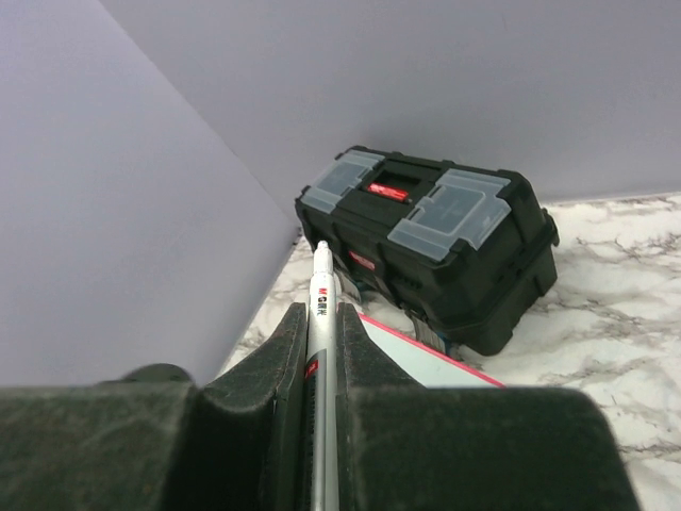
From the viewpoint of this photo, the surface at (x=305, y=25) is 0.67 m away.
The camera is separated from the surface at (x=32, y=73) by 0.70 m.
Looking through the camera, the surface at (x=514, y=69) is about 0.59 m away.
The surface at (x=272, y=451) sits 0.07 m from the camera.
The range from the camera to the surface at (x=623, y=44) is 0.52 m.
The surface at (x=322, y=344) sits 0.13 m from the camera.
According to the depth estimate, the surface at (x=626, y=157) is 0.62 m from the camera.
